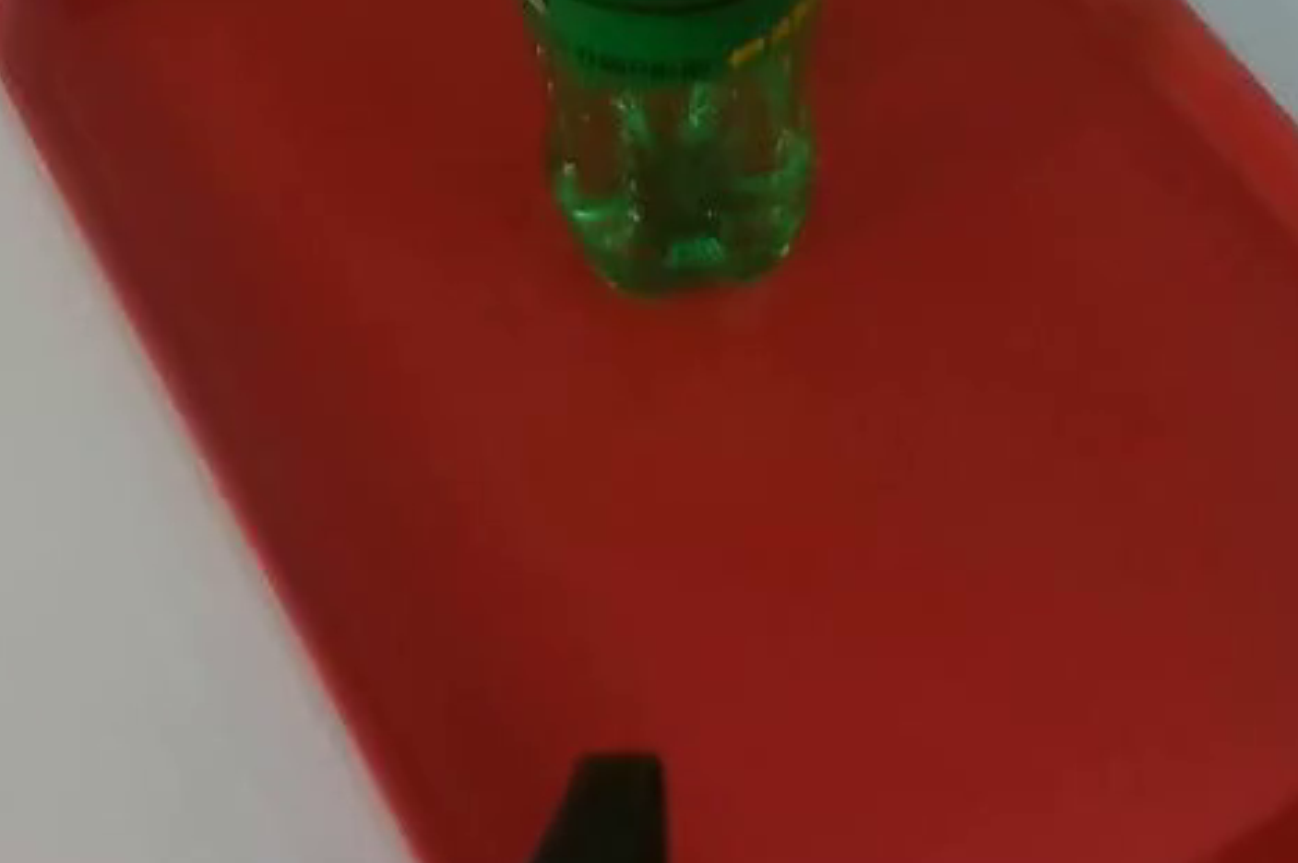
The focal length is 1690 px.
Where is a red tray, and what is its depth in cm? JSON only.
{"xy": [1047, 562], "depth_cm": 37.1}
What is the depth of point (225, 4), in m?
0.440
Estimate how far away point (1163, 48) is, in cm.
41.8
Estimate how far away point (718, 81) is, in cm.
31.6
